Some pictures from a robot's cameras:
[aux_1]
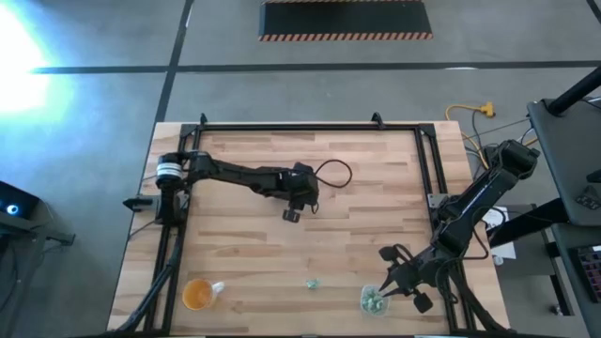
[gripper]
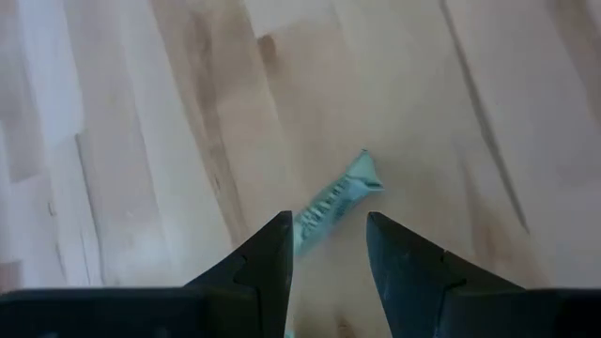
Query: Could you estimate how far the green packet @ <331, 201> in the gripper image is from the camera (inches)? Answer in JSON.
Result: {"result_in": 5.3}
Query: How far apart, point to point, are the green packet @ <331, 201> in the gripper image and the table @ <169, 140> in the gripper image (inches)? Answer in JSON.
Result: {"result_in": 4.0}
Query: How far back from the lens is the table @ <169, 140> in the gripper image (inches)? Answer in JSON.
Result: {"result_in": 6.9}
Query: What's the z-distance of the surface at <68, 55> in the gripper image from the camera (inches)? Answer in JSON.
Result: {"result_in": 8.1}
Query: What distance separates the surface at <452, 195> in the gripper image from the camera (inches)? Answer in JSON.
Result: {"result_in": 4.9}
